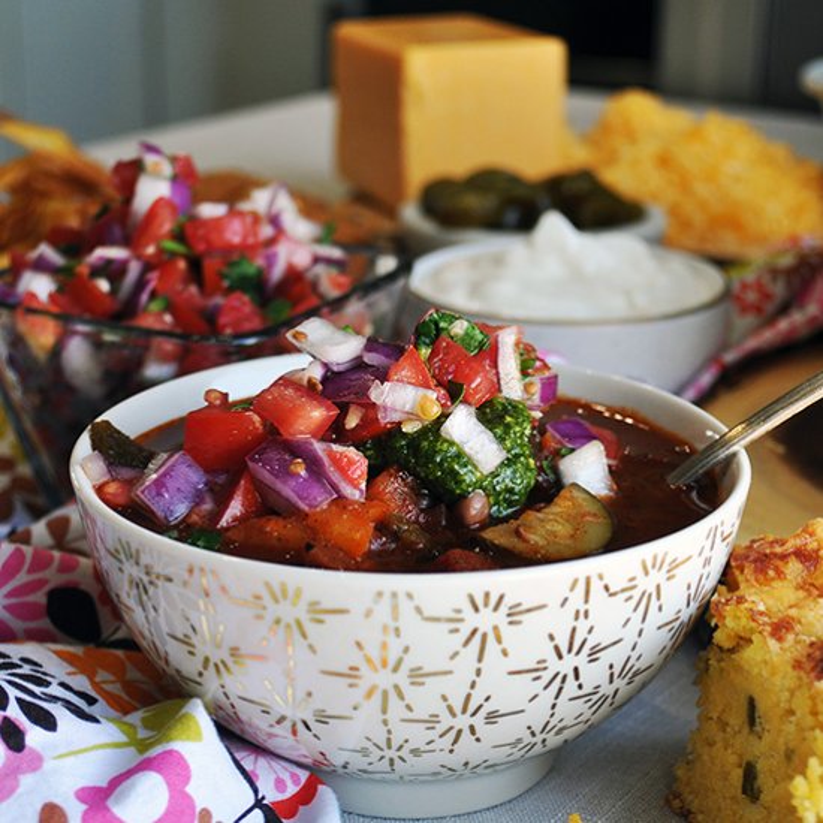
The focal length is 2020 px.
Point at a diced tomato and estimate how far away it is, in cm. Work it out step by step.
Pixel: (295, 409)
Endpoints: (255, 397), (332, 421)
Size in the image = √((332 - 255)² + (421 - 397)²) = 81 px
True size ≈ 1.6 cm
Distance = focal length × true size / size in the image = 2020 × 1.6 / 81 = 39.9 cm
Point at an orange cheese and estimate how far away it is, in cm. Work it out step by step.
Pixel: (443, 101)
Endpoints: (338, 106), (563, 92)
Size in the image = √((563 - 338)² + (106 - 92)²) = 225 px
True size ≈ 9.4 cm
Distance = focal length × true size / size in the image = 2020 × 9.4 / 225 = 84.4 cm
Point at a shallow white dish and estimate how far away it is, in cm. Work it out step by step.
Pixel: (591, 337)
Endpoints: (406, 289), (723, 343)
Size in the image = √((723 - 406)² + (343 - 289)²) = 322 px
True size ≈ 9.1 cm
Distance = focal length × true size / size in the image = 2020 × 9.1 / 322 = 57.1 cm
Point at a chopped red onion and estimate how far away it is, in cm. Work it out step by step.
Pixel: (286, 479)
Endpoints: (252, 452), (322, 506)
Size in the image = √((322 - 252)² + (506 - 452)²) = 88 px
True size ≈ 1.7 cm
Distance = focal length × true size / size in the image = 2020 × 1.7 / 88 = 39.0 cm
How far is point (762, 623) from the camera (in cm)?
38.2
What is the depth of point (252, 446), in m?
0.400
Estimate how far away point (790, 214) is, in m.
0.749
